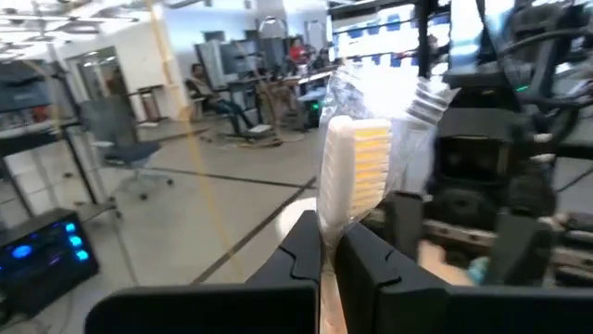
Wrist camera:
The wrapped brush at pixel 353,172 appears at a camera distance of 0.08 m.
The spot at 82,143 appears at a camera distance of 2.81 m.
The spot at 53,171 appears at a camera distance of 2.70 m.
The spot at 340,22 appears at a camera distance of 5.09 m.
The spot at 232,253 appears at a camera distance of 2.13 m.
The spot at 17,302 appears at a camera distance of 1.75 m.
